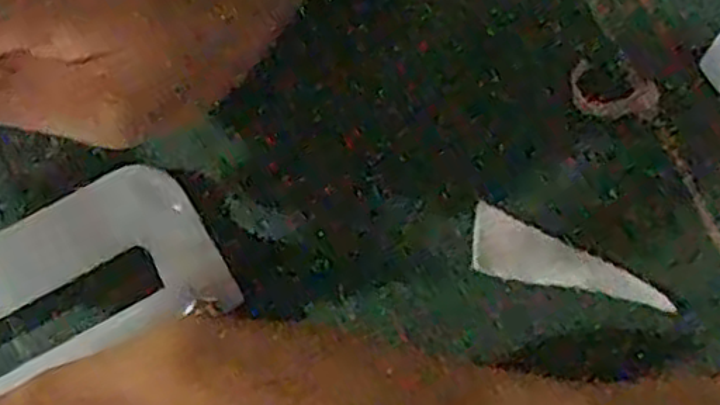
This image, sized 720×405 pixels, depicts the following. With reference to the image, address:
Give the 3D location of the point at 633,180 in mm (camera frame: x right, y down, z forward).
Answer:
(88, -7, 297)

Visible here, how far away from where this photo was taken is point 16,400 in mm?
209

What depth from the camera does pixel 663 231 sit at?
0.294m

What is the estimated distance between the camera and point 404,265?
286 millimetres

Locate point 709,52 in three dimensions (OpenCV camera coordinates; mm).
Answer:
(115, -50, 303)

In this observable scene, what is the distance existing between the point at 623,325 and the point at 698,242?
0.037 metres

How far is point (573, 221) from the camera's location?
29.3 centimetres

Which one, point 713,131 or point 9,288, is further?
point 713,131

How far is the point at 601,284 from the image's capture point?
11.37 inches

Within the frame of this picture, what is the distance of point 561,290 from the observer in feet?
0.941

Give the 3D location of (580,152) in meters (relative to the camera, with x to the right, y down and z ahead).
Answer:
(0.072, -0.017, 0.298)

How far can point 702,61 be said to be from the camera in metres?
0.304

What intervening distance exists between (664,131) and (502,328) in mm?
85

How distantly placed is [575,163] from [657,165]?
1.02 inches

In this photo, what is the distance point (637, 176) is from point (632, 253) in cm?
2.5

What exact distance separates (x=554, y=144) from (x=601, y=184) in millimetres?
20

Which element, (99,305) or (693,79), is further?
(693,79)

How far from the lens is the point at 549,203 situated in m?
0.294

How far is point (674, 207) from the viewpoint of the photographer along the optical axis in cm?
29.6

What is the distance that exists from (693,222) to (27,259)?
21.3 cm

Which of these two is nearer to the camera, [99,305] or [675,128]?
[99,305]
